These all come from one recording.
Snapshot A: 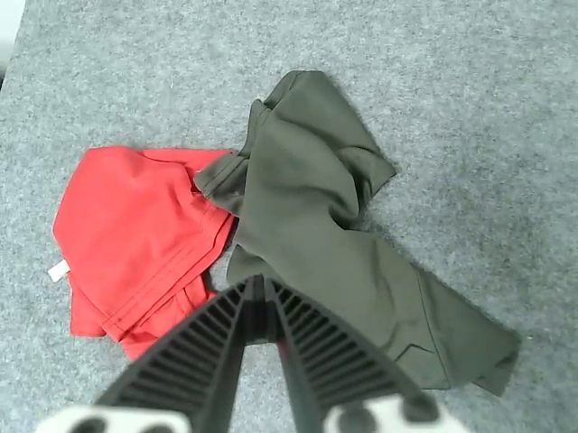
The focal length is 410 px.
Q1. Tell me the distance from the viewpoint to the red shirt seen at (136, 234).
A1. 0.34 metres

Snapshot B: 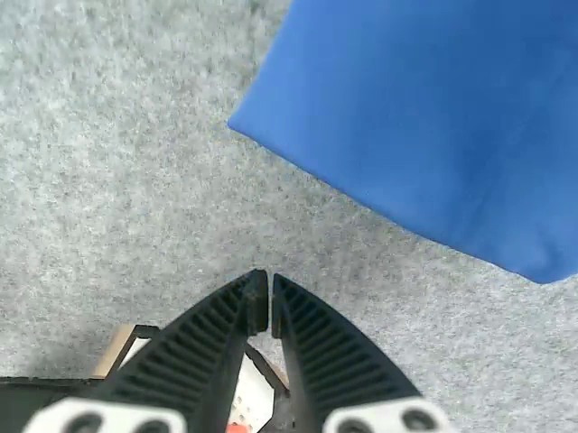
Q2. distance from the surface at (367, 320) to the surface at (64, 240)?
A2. 0.18 metres

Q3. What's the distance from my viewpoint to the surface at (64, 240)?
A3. 0.23 metres

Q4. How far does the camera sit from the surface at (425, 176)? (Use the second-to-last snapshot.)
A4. 0.33 metres

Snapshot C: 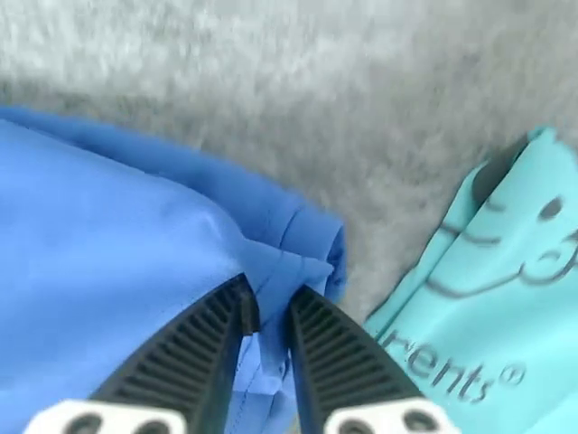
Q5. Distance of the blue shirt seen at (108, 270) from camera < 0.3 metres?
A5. yes

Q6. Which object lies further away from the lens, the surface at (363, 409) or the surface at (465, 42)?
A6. the surface at (465, 42)

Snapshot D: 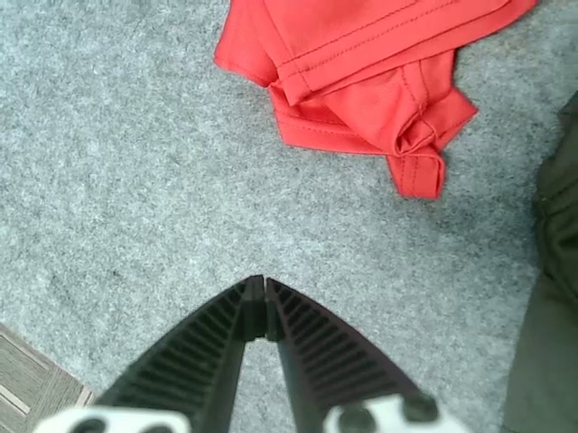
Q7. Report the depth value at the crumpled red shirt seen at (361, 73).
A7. 0.19 metres

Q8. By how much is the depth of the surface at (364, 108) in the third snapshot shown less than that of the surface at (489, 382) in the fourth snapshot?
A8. 0.04 metres

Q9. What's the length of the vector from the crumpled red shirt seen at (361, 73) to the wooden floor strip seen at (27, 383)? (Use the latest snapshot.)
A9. 1.31 metres

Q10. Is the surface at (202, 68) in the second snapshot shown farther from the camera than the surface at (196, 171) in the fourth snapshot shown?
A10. no

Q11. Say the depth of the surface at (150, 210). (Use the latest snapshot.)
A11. 0.25 metres

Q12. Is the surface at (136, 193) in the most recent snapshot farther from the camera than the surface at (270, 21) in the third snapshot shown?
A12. yes

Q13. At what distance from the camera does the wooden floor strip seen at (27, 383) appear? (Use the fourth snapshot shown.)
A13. 1.12 metres

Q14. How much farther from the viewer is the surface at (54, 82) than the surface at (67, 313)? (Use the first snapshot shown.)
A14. 0.07 metres

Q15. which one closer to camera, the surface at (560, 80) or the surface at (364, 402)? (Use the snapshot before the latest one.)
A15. the surface at (364, 402)

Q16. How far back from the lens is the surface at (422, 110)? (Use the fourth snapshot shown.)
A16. 0.19 metres

